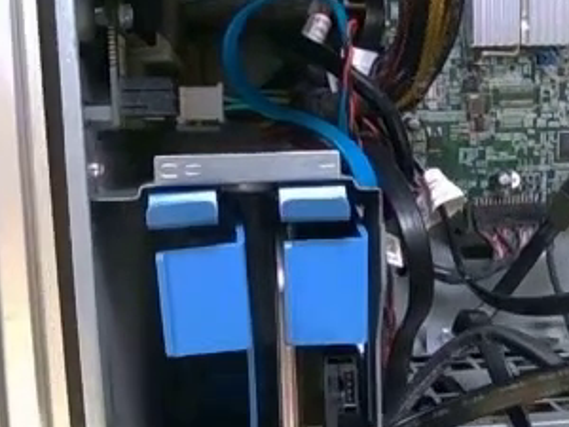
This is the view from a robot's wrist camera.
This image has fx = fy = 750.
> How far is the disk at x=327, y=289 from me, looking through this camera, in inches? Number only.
7.1
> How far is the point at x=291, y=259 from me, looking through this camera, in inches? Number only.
7.1
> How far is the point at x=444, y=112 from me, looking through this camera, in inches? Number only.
12.4
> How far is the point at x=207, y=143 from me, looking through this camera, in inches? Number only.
8.9
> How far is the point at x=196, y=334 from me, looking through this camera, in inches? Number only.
7.1
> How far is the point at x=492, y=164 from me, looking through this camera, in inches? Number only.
12.6
